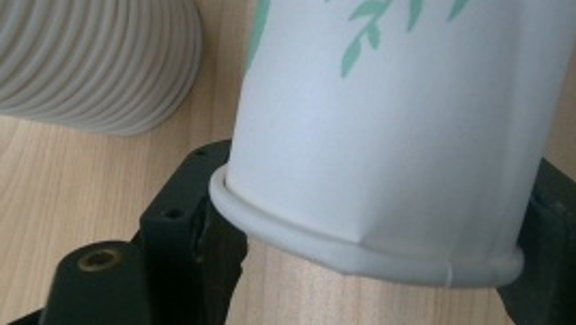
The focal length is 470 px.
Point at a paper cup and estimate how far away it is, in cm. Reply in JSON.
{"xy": [418, 20], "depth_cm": 6.0}
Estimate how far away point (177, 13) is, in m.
0.173
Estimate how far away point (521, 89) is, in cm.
6.5
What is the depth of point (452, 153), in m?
0.065
